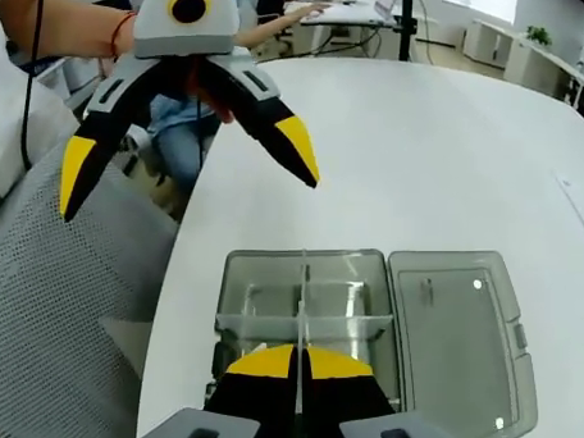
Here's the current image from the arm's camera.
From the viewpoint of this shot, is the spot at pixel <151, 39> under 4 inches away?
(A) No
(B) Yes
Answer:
A
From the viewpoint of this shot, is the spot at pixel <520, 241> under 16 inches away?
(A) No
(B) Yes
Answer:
B
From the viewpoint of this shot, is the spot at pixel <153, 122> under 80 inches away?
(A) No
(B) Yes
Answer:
B
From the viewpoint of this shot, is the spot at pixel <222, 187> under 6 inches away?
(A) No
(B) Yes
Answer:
A
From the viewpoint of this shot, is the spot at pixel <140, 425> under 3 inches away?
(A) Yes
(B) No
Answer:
B
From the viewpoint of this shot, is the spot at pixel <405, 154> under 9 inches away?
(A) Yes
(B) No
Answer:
B
